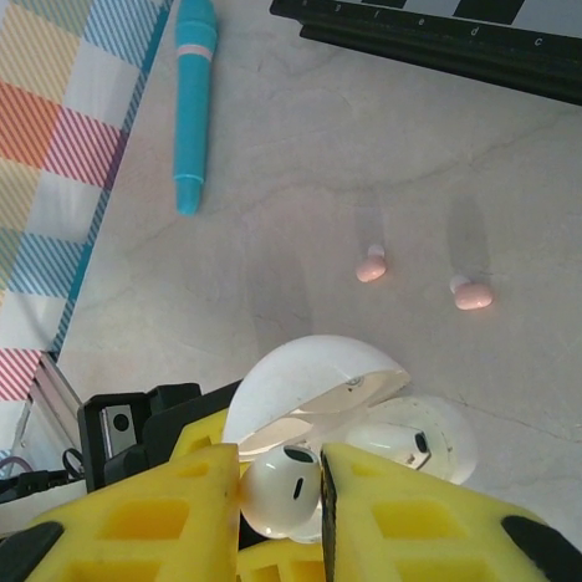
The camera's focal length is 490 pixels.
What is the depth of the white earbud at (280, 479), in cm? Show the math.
Actual span ≈ 1.6 cm
Edge pixels: (280, 445), (280, 537)
Apparent span = 537 - 445 = 92 px
Distance from the camera = focal length × actual span / apparent span = 490 × 1.6 / 92 = 8.5 cm
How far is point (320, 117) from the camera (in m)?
0.412
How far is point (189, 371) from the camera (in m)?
0.483
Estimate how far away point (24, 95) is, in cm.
60.1
